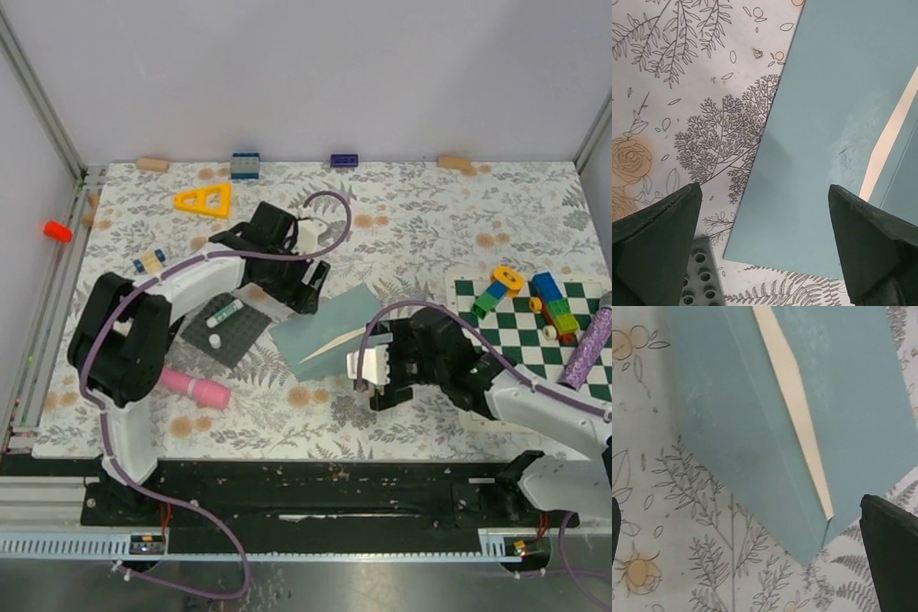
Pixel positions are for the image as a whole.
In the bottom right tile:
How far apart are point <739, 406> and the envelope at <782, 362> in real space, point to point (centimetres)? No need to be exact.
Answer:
4 cm
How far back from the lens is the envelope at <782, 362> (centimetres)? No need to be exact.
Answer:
23 cm
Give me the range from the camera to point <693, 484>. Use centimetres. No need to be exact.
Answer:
21 cm
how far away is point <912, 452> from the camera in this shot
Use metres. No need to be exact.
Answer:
0.30 m
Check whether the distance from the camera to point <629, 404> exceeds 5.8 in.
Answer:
Yes
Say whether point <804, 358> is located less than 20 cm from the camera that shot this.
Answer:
No
